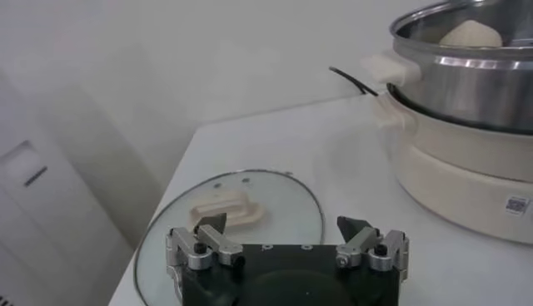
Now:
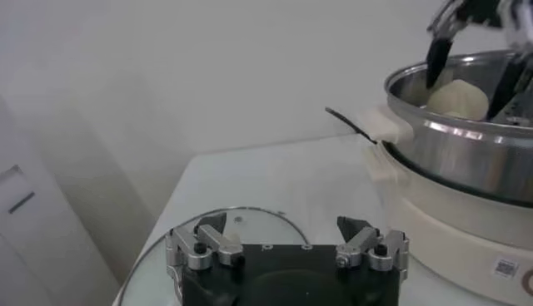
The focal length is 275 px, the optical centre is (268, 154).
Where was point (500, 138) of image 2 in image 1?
[517, 63]
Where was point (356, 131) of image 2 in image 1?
[364, 90]
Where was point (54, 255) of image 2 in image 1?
[71, 227]
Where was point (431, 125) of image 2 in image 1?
[441, 61]
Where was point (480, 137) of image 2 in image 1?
[494, 66]
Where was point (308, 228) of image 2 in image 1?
[316, 185]
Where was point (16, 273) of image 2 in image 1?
[38, 242]
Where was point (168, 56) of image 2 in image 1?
[165, 22]
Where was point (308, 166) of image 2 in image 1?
[314, 128]
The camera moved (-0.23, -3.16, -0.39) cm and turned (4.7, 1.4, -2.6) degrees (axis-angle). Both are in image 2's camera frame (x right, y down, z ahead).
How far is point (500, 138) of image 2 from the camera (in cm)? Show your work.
In image 1: (517, 63)
Lens distortion: small
With the camera's turn undone = (517, 63) rotated by (-4.7, -1.4, 2.6) degrees = (503, 100)
Shift in y = 100 - 138 = -38 px
Pixels from centre = 100 - 154 = -54 px
Depth = (focal length · move down - pixels from centre · move ahead) / shift = (275 · (-3.16) - (-54) · (-0.39)) / (-38) = (-869 - 21.06) / (-38) = -890.06 / (-38) = 23.4 cm
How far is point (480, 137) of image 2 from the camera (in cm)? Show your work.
In image 1: (494, 66)
Lens distortion: small
With the camera's turn undone = (494, 66) rotated by (-4.7, -1.4, 2.6) degrees = (482, 101)
Shift in y = 101 - 137 = -36 px
Pixels from centre = 101 - 154 = -53 px
Depth = (focal length · move down - pixels from centre · move ahead) / shift = (275 · (-3.16) - (-53) · (-0.39)) / (-36) = (-869 - 20.67) / (-36) = -889.67 / (-36) = 24.7 cm
